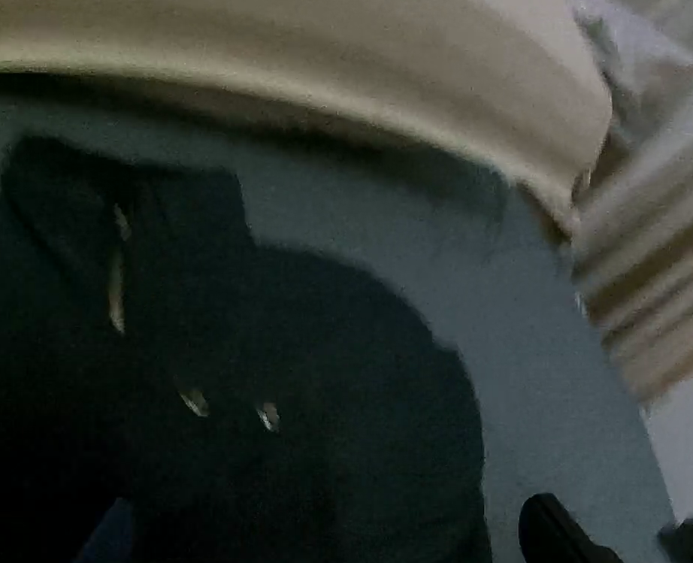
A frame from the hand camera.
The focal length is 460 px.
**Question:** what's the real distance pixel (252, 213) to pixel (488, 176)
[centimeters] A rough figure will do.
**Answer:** 60 centimeters

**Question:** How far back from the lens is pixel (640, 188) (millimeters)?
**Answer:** 1154 millimeters

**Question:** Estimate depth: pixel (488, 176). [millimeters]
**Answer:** 849 millimeters

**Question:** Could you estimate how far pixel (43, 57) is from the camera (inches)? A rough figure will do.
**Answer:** 11 inches

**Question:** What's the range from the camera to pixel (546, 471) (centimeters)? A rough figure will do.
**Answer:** 40 centimeters

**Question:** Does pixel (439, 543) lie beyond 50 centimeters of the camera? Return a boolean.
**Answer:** false

